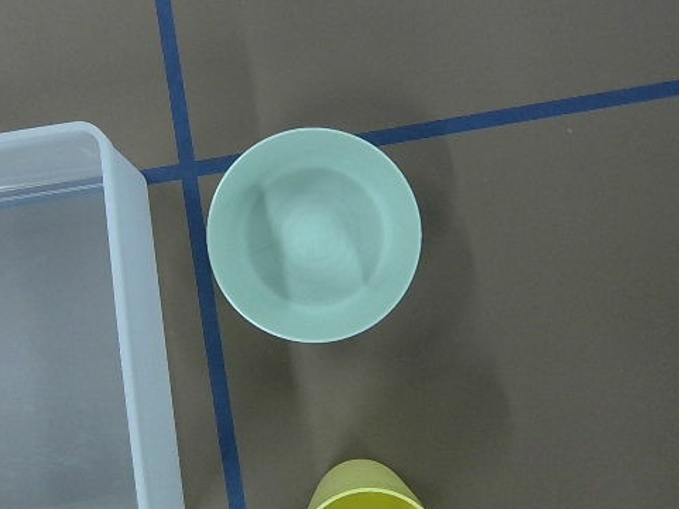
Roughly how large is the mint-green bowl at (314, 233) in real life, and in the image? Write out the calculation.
Real span: about 12.0 cm
Opposite edges: (314, 129), (314, 341)
Apparent span = 341 - 129 = 212 px
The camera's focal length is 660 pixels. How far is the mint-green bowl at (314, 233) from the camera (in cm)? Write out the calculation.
Distance = focal length * real span / apparent span = 660 * 12.0 / 212 = 37.4 cm
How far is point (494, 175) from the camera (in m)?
0.411
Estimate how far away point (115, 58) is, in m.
0.424
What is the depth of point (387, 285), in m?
0.382
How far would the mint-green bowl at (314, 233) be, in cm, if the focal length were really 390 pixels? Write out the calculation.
Distance = focal length * real span / apparent span = 390 * 12.0 / 212 = 22.1 cm
